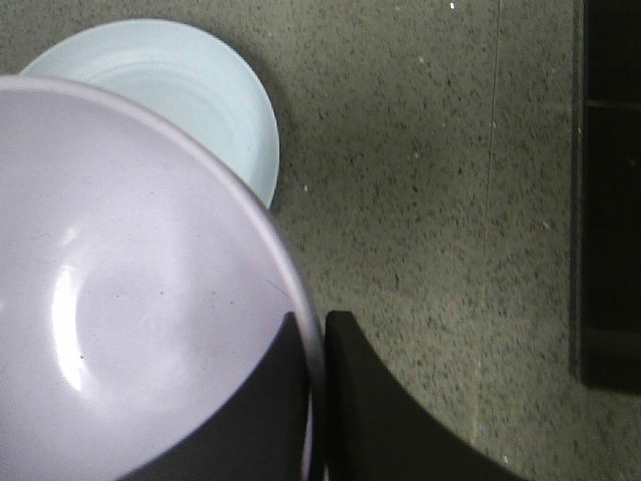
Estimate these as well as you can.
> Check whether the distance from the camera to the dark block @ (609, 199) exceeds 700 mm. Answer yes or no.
no
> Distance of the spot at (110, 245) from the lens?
Close to 159 mm.
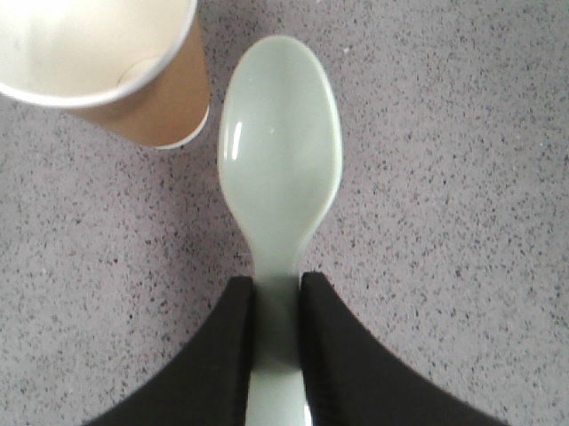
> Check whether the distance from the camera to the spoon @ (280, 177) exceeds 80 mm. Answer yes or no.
yes
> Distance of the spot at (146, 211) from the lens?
Close to 274 mm.
